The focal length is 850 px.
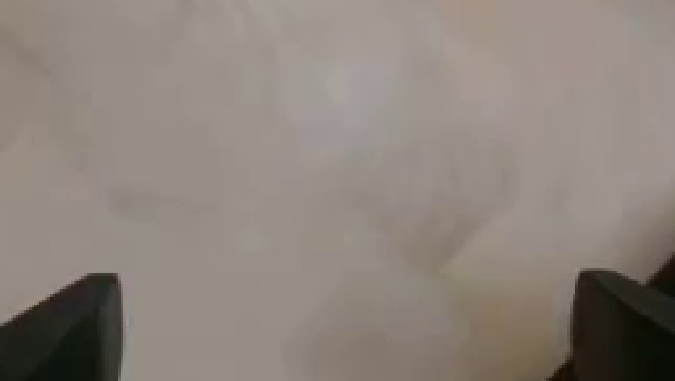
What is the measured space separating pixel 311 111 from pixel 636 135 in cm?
11.5

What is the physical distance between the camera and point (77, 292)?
96 millimetres

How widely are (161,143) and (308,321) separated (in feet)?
0.25

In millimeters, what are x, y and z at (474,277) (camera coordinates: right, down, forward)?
(44, 28, 284)

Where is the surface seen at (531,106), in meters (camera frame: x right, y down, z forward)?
(0.060, -0.027, 0.270)

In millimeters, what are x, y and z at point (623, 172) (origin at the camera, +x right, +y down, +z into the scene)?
(95, -6, 291)

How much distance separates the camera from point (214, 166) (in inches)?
9.40

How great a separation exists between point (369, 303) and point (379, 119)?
6.0cm

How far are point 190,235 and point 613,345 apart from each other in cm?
16.3

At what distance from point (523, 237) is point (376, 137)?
2.61 inches

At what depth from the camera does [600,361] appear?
0.10 m

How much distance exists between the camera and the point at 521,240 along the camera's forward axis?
0.938 feet

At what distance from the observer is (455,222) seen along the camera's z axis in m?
0.27

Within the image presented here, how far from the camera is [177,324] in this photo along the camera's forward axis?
25.1 cm

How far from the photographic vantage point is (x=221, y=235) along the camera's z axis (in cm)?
24.7

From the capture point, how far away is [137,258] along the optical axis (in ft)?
0.79

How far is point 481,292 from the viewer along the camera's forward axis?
287 mm

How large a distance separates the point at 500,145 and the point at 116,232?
121 millimetres
